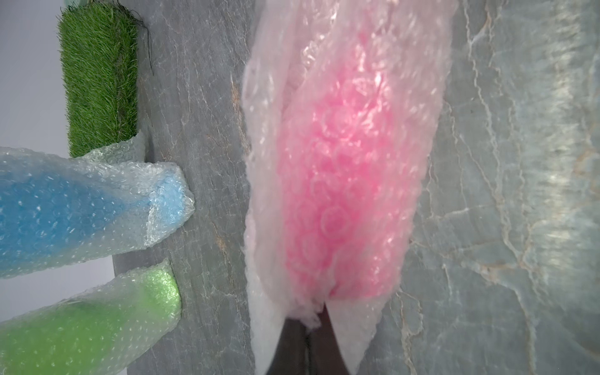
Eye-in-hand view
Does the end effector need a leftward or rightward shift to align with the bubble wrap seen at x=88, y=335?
left
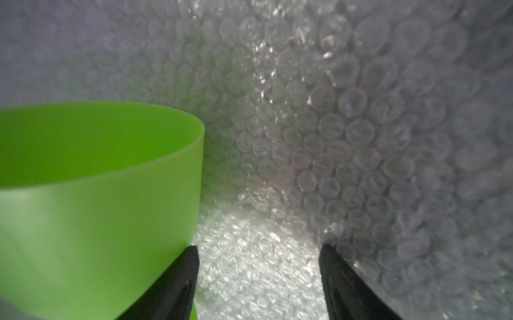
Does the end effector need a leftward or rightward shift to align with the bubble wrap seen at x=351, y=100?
right
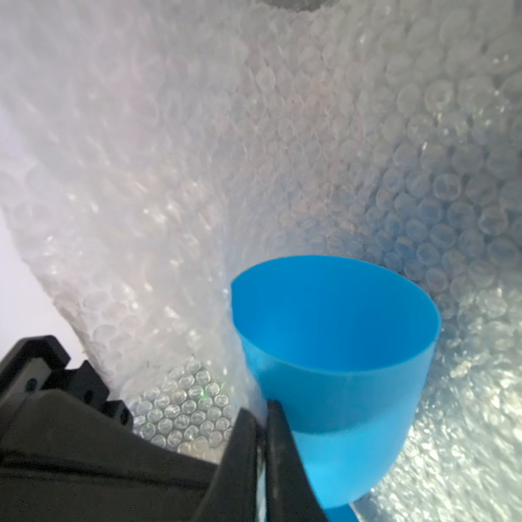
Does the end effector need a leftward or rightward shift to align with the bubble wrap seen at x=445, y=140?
right
